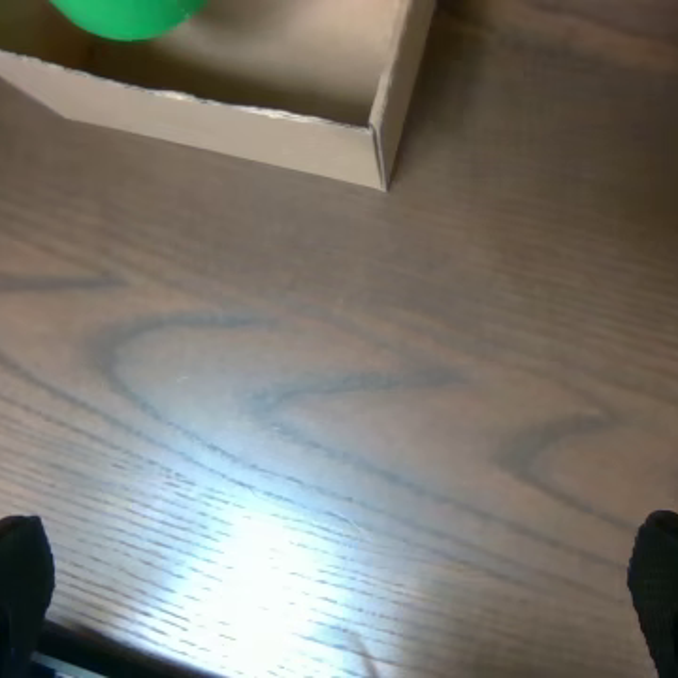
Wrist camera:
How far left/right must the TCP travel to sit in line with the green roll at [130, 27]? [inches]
3.4 left
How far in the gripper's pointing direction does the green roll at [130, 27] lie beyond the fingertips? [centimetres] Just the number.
20.8
